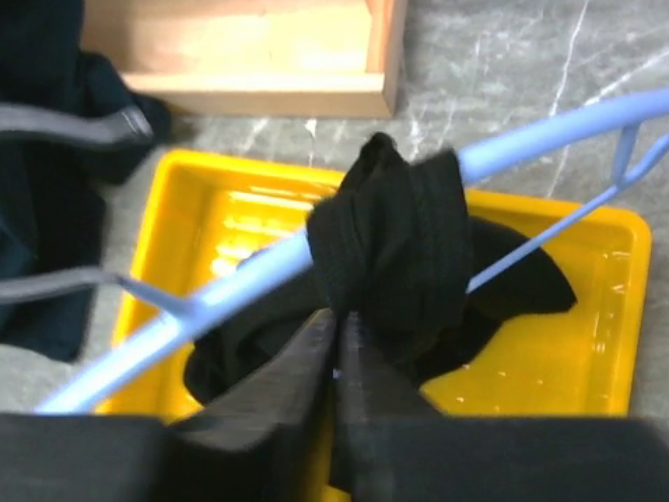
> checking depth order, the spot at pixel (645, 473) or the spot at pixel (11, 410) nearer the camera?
spot at pixel (645, 473)
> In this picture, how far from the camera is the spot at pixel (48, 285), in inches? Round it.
19
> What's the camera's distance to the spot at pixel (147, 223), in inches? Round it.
18
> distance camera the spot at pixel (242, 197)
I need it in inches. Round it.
19
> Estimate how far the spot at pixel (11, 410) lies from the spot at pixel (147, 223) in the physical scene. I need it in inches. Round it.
10
